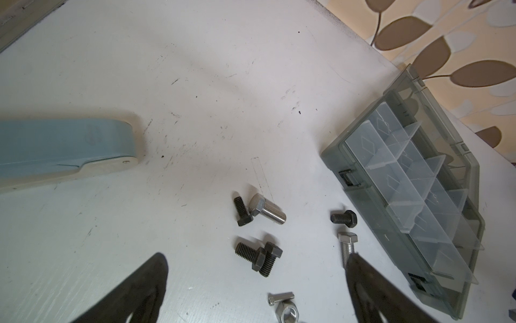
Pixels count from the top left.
Scanning the picture right to left like Arabic text, which would you reach first, the silver bolt at (x=262, y=206) or the short black bolt at (x=346, y=218)?
the short black bolt

If this photo were rotated 90 degrees counterclockwise, would the silver bolt at (x=262, y=206) end up below or above the short black bolt at (x=346, y=218)?
below

